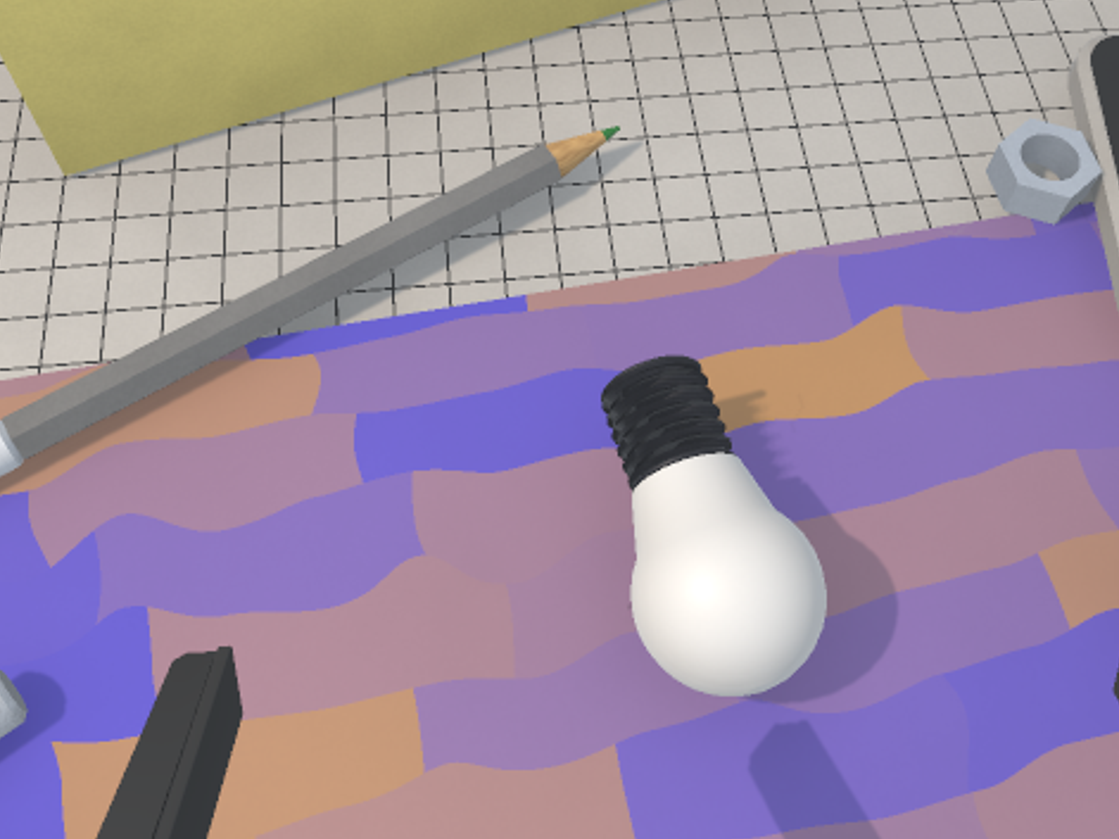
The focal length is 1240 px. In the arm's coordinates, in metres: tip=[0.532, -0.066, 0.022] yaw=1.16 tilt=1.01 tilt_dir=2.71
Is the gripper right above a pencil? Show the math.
Pencil: at (245, 319)
Going straight down, the gripper lands at: (622, 824)
Gap right in the image ≈ -0.059 m
Gap up in the image ≈ 0.077 m
Image right, in the arm's axes = (cos(yaw), sin(yaw)) = (cos(1.16), sin(1.16)) = (0.399, 0.917)
Image up, in the arm's axes = (-sin(yaw), cos(yaw)) = (-0.917, 0.399)
Move = gap right × image right + gap up × image up = -0.059 × (0.399, 0.917) + 0.077 × (-0.917, 0.399) = (-0.094, -0.023) m
New position = tip + move = (0.532, -0.066) + (-0.094, -0.023) = (0.438, -0.089) m
Distance to move = √((-0.094)² + (-0.023)²) = 0.097 m
Lined up (within 0.02 m)? 0.097 ≥ 0.02, so no
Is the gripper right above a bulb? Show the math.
Bulb: at (709, 540)
Going straight down, the gripper lands at: (622, 824)
Gap right in the image ≈ 0.012 m
Gap up in the image ≈ 0.031 m
Image right, in the arm's axes = (cos(yaw), sin(yaw)) = (cos(1.16), sin(1.16)) = (0.399, 0.917)
Image up, in the arm's axes = (-sin(yaw), cos(yaw)) = (-0.917, 0.399)
Move = gap right × image right + gap up × image up = 0.012 × (0.399, 0.917) + 0.031 × (-0.917, 0.399) = (-0.024, 0.023) m
New position = tip + move = (0.532, -0.066) + (-0.024, 0.023) = (0.508, -0.043) m
Distance to move = √((-0.024)² + 0.023²) = 0.033 m
Lined up (within 0.02 m)? 0.033 ≥ 0.02, so no
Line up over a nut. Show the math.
Nut: at (1048, 153)
Going straight down, the gripper lands at: (622, 824)
Gap right in the image ≈ 0.085 m
Gap up in the image ≈ 0.113 m
Image right, in the arm's axes = (cos(yaw), sin(yaw)) = (cos(1.16), sin(1.16)) = (0.399, 0.917)
Image up, in the arm's axes = (-sin(yaw), cos(yaw)) = (-0.917, 0.399)
Move = gap right × image right + gap up × image up = 0.085 × (0.399, 0.917) + 0.113 × (-0.917, 0.399) = (-0.070, 0.123) m
New position = tip + move = (0.532, -0.066) + (-0.070, 0.123) = (0.462, 0.057) m
Distance to move = √((-0.070)² + 0.123²) = 0.142 m
Lined up before the move (within 0.02 m)? 0.142 ≥ 0.02, so no
